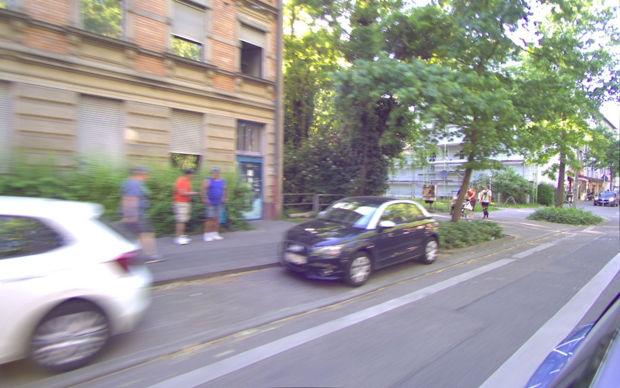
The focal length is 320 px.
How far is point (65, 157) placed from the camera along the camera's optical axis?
8069 millimetres

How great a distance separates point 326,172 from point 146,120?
8284 millimetres

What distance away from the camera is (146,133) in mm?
9298

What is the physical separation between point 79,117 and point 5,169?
2616 mm

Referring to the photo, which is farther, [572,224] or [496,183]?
[496,183]

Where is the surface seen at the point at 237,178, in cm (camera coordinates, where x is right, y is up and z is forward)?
(-214, 36, 1005)

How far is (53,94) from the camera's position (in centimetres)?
793

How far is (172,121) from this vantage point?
1003cm

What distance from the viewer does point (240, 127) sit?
11524mm

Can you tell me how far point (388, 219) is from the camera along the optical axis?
19.0ft

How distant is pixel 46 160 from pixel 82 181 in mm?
817

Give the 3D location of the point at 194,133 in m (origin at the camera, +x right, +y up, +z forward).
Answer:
(-3.63, 1.79, 10.46)

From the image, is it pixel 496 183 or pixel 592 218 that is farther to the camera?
pixel 496 183

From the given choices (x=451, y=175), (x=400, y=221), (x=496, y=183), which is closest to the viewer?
(x=400, y=221)

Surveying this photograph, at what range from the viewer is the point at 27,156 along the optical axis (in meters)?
6.57

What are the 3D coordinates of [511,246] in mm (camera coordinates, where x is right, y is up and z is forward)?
(6027, -1579, 9405)

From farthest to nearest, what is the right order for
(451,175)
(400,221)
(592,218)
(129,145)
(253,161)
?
(451,175) > (592,218) > (253,161) > (129,145) > (400,221)

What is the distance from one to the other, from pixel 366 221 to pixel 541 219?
15510mm

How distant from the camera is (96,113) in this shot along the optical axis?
8760 mm

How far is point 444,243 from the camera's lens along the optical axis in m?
8.68

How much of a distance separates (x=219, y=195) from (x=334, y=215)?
3173 millimetres

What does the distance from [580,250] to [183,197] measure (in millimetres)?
10472

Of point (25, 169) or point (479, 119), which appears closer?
point (25, 169)
